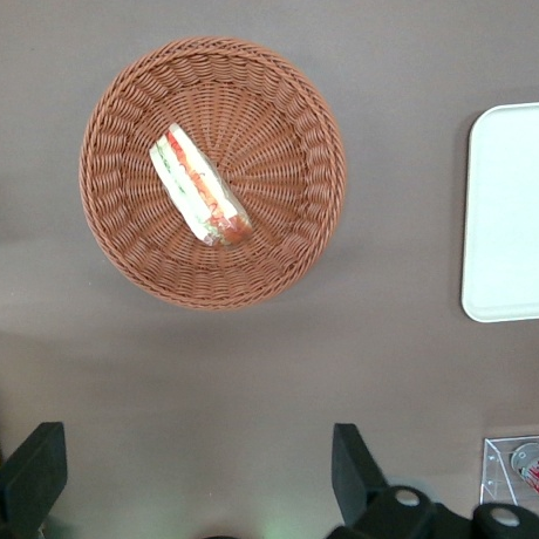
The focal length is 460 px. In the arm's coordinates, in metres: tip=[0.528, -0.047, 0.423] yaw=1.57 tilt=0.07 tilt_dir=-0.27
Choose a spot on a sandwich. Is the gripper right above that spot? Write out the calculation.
Sandwich: pixel (198, 185)
Spot straight below the gripper: (230, 250)
Gap right in the picture ≈ -0.029 m
Gap up in the picture ≈ 0.081 m
Picture right, in the arm's axes = (cos(yaw), sin(yaw)) = (cos(1.57), sin(1.57)) = (0.001, 1.000)
Picture up, in the arm's axes = (-sin(yaw), cos(yaw)) = (-1.000, 0.001)
Move = gap right · picture right + gap up · picture up = -0.029 · (0.001, 1.000) + 0.081 · (-1.000, 0.001) = (-0.081, -0.029) m
Target = tip + move = (0.528, -0.047) + (-0.081, -0.029) = (0.447, -0.076) m
Length of the move = √((-0.081)² + (-0.029)²) = 0.086 m
Lined up (within 0.02 m)? 0.086 ≥ 0.02, so no
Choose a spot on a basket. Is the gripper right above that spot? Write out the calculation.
Basket: pixel (128, 127)
Spot straight below the gripper: (230, 250)
Gap right in the picture ≈ -0.115 m
Gap up in the picture ≈ 0.147 m
Picture right, in the arm's axes = (cos(yaw), sin(yaw)) = (cos(1.57), sin(1.57)) = (0.001, 1.000)
Picture up, in the arm's axes = (-sin(yaw), cos(yaw)) = (-1.000, 0.001)
Move = gap right · picture right + gap up · picture up = -0.115 · (0.001, 1.000) + 0.147 · (-1.000, 0.001) = (-0.147, -0.115) m
Target = tip + move = (0.528, -0.047) + (-0.147, -0.115) = (0.381, -0.162) m
Length of the move = √((-0.147)² + (-0.115)²) = 0.187 m
Lined up (within 0.02 m)? 0.187 ≥ 0.02, so no
